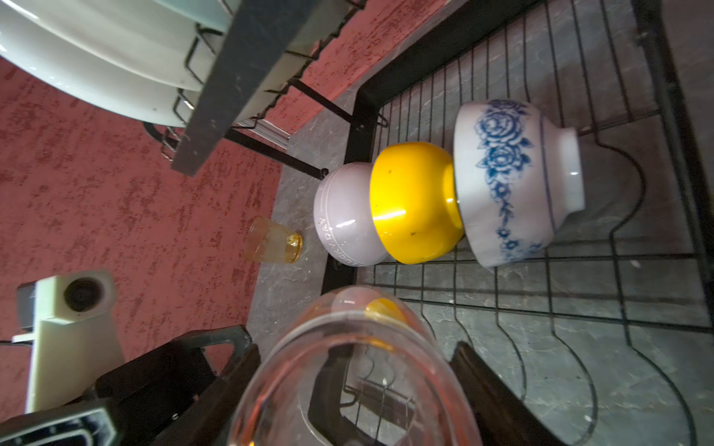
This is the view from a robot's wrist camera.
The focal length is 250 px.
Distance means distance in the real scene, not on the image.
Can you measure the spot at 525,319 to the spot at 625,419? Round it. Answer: Just about 0.07 metres.
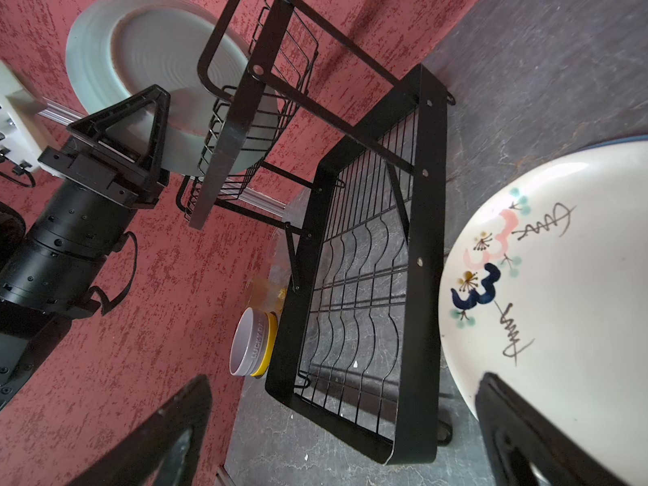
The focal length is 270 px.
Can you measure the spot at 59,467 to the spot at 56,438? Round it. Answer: Just about 0.05 metres.
